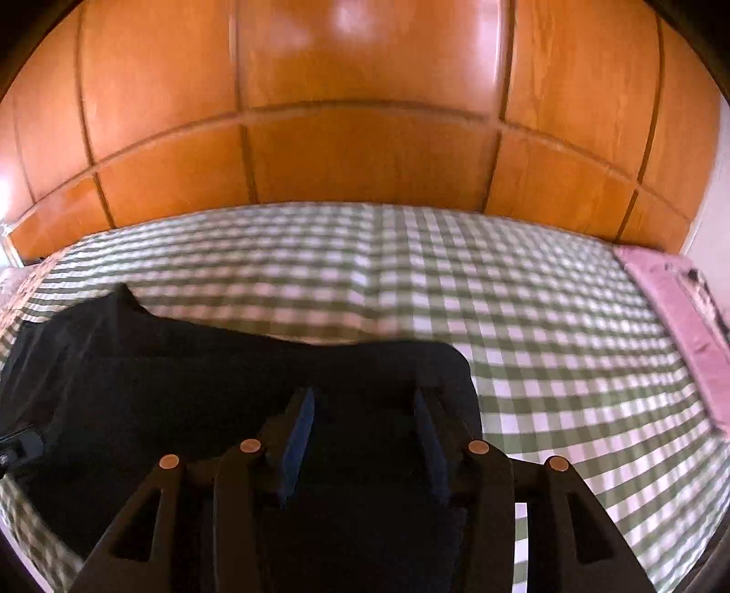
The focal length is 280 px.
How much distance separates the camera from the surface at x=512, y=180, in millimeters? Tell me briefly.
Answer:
About 401 millimeters.
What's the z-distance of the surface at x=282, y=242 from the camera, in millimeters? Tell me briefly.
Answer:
About 339 millimeters.
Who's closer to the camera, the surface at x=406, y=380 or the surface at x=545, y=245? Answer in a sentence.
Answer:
I'd say the surface at x=406, y=380.
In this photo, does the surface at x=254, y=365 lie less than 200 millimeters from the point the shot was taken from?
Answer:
Yes
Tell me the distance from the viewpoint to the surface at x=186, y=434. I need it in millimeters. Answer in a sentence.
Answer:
I'd estimate 136 millimeters.
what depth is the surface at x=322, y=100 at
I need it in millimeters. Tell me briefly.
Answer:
322 millimeters, roughly.
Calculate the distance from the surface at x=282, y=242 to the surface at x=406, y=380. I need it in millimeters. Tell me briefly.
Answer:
Roughly 261 millimeters.
